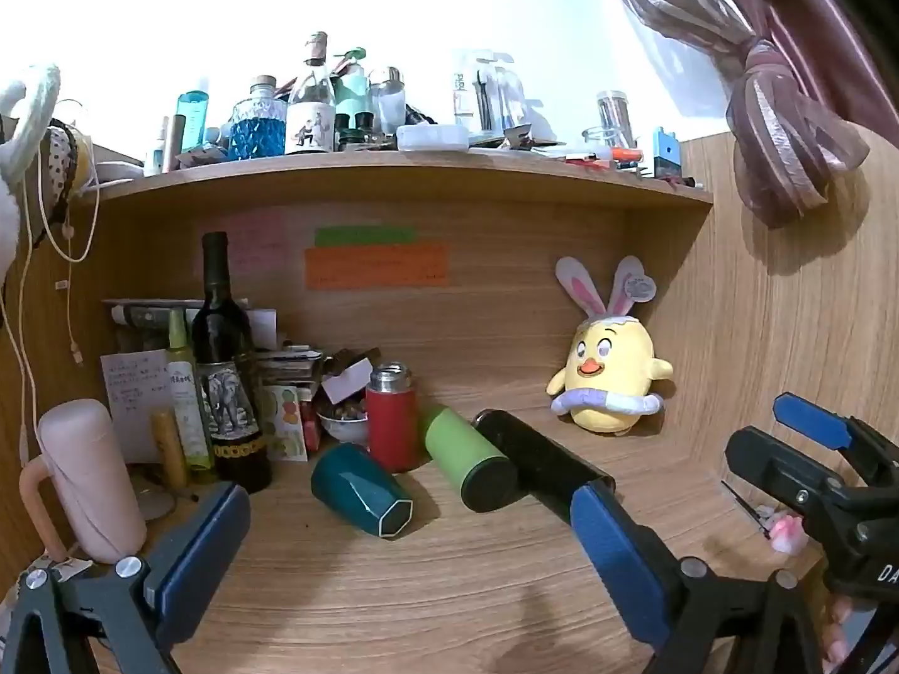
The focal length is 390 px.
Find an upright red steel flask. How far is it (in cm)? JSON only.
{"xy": [392, 418], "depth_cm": 44.5}
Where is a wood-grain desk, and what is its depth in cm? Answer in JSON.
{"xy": [386, 629], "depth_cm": 24.6}
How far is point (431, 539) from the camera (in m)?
0.351
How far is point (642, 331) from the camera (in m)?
0.495
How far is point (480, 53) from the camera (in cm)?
42.0
